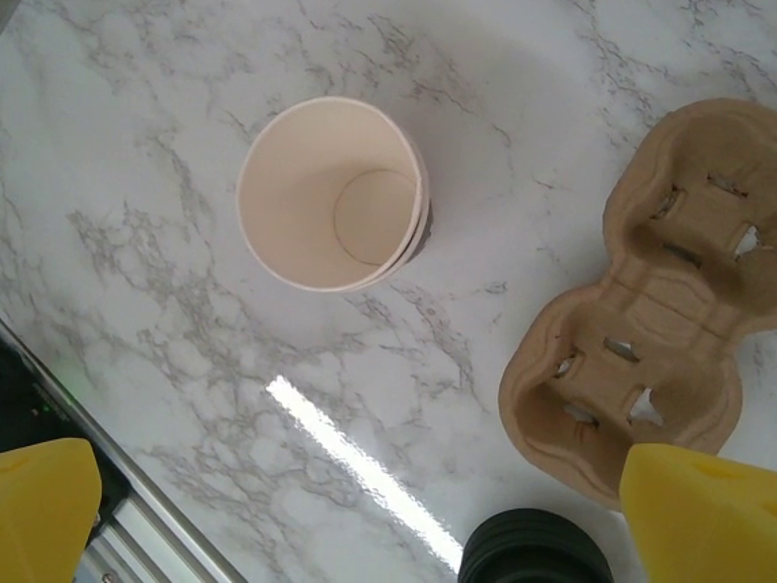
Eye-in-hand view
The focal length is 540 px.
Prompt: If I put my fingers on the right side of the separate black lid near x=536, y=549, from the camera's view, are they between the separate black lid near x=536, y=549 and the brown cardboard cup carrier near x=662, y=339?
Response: yes

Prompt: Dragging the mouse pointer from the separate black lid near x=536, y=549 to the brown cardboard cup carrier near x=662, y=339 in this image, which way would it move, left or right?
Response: right

